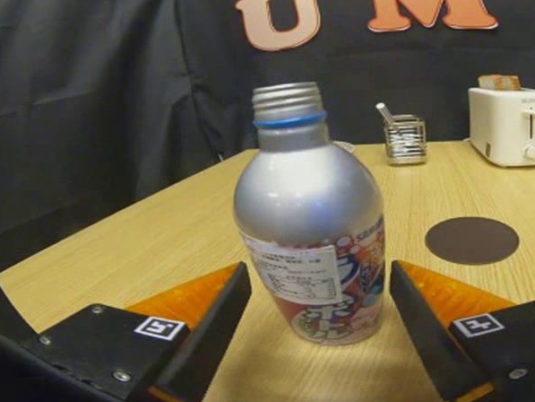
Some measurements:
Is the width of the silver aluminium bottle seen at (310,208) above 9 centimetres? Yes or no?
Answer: No
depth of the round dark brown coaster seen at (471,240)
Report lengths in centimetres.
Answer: It's roughly 25.0 centimetres from the lens.
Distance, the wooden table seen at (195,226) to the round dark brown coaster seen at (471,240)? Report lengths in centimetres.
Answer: About 35.2 centimetres, straight-line.
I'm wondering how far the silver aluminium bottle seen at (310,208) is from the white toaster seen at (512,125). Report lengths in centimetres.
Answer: The distance is about 43.8 centimetres.
